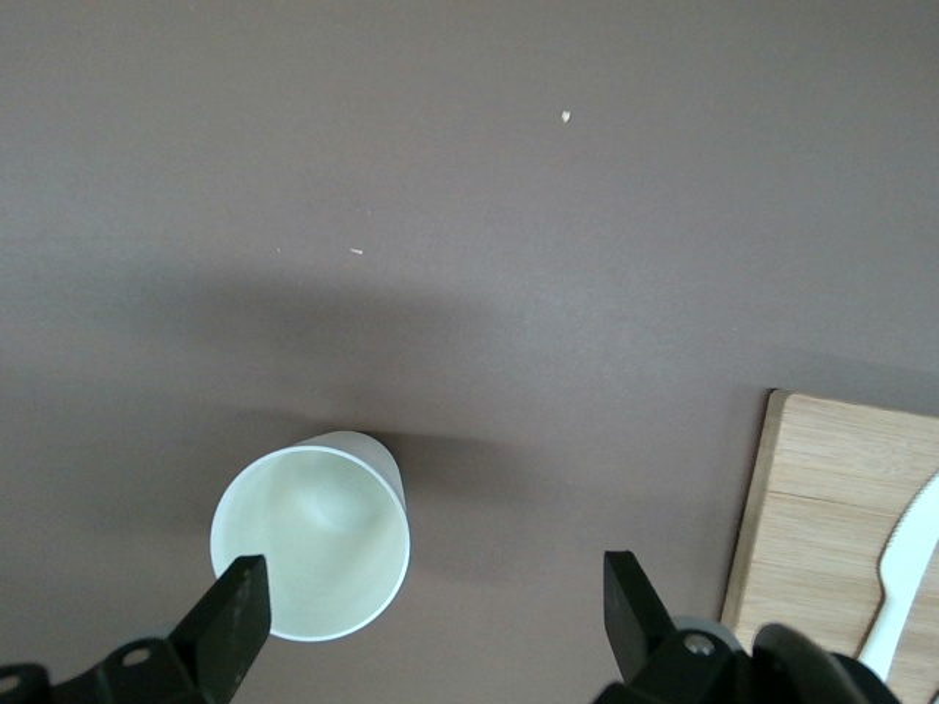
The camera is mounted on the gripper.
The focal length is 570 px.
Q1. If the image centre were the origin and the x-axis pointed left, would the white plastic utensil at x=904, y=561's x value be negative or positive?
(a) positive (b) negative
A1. b

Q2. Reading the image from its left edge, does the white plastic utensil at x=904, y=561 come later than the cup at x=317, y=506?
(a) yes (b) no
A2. a

